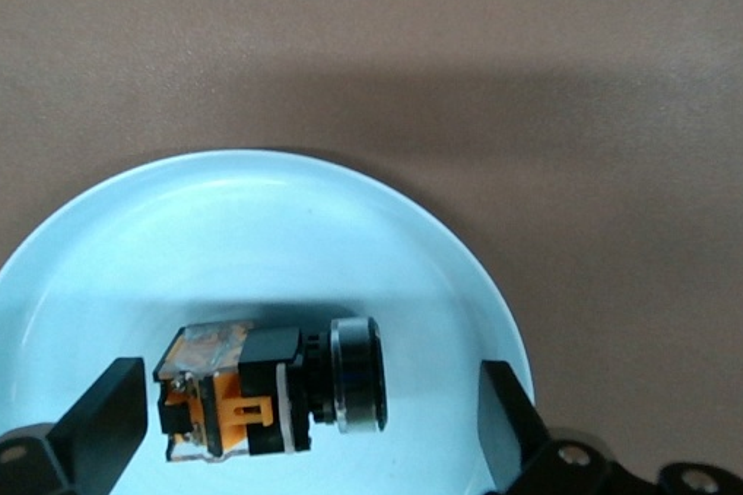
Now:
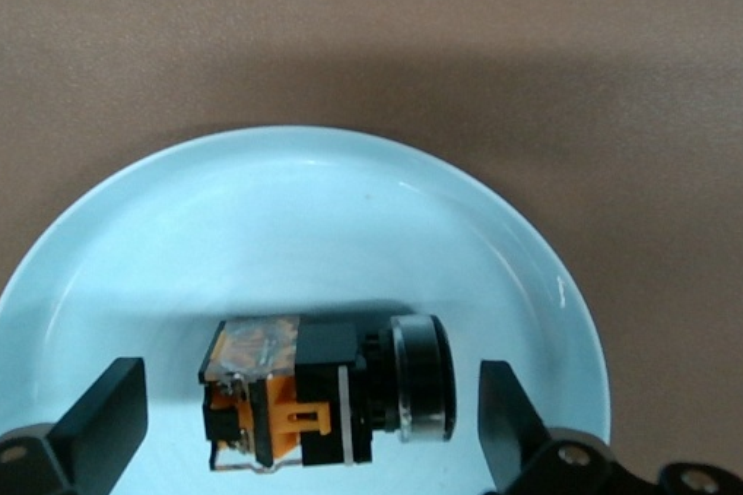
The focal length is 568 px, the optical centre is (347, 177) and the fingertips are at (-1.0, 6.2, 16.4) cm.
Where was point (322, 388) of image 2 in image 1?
[263, 383]
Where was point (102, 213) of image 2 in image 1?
[69, 232]
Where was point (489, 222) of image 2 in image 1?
[421, 234]
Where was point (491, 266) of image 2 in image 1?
[425, 271]
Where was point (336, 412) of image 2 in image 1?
[276, 405]
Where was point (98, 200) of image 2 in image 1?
[64, 221]
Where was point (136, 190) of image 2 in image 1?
[99, 211]
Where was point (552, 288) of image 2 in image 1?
[478, 291]
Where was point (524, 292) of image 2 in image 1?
[455, 294]
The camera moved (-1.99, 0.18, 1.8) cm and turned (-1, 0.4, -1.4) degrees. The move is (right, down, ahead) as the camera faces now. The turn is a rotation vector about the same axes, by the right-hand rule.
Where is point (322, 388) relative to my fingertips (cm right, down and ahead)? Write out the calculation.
Same point in image 1: (263, 383)
Lens distortion: small
With the camera's turn undone = (263, 383) rotated by (1, -0.4, 1.4) degrees = (255, 370)
Disparity in x = 255 − 322 = -67 px
Pixels from centre = 255 − 347 = -92 px
Depth = (focal length × move right − pixels from centre × move ahead) ÷ disparity = (568 × (-1.99) − (-92) × 1.8) ÷ (-67) = (-1130.32 − (-165.6)) ÷ (-67) = -964.72 ÷ (-67) = 14.4 cm
Right of the camera = (x − centre x) × depth ÷ focal length = (322 − 347) × 14.4 ÷ 568 = -0.6 cm
Down from the camera = (y − centre y) × depth ÷ focal length = (388 − 177) × 14.4 ÷ 568 = 5.3 cm
Offset = (right, down, depth) − fingertips = (-0.6, 5.3, 14.4) − (-1.0, 6.2, 16.4) = (0.4, -0.9, -2.0) cm
Between the fingers? maybe
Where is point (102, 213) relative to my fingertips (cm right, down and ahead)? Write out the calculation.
Same point in image 1: (69, 232)
Lens distortion: small
With the camera's turn undone = (69, 232) rotated by (1, -0.4, 1.4) degrees = (63, 215)
Disparity in x = 63 − 102 = -39 px
Pixels from centre = 63 − 347 = -284 px
Depth = (focal length × move right − pixels from centre × move ahead) ÷ disparity = (568 × (-1.99) − (-284) × 1.8) ÷ (-39) = (-1130.32 − (-511.2)) ÷ (-39) = -619.12 ÷ (-39) = 15.9 cm
Right of the camera = (x − centre x) × depth ÷ focal length = (102 − 347) × 15.9 ÷ 568 = -6.9 cm
Down from the camera = (y − centre y) × depth ÷ focal length = (213 − 177) × 15.9 ÷ 568 = 1.0 cm
Offset = (right, down, depth) − fingertips = (-6.9, 1.0, 15.9) − (-1.0, 6.2, 16.4) = (-5.9, -5.2, -0.5) cm
Between the fingers? no
